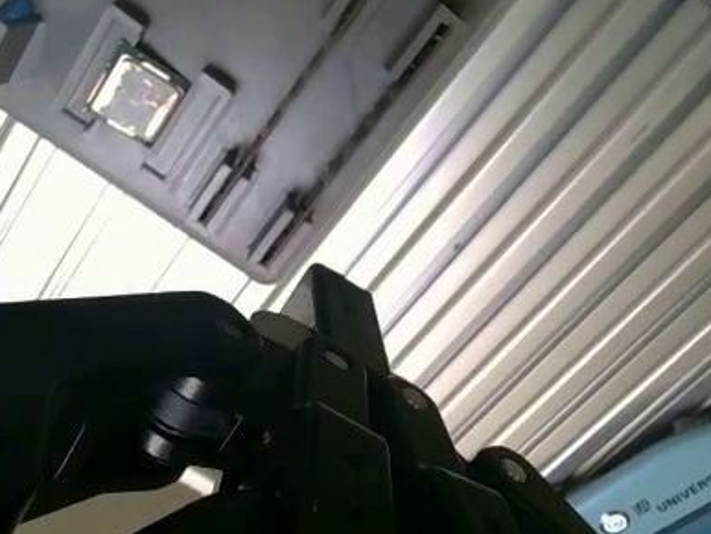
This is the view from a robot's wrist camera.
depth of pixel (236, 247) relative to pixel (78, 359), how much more Relative to pixel (78, 359), pixel (236, 247) is further back by 28.1 centimetres.
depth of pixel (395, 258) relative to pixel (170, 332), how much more Relative to pixel (170, 332), pixel (395, 258) is further back by 28.4 centimetres.
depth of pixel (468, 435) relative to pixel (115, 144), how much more Relative to pixel (115, 144), pixel (468, 435) is further back by 8.2 centimetres.
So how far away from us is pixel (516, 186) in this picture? Along the camera's viewing axis, pixel (516, 186) is 37.4 centimetres out.
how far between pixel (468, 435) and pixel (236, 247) The real-world distance between pixel (468, 435) and pixel (236, 247) is approximately 17.8 centimetres.
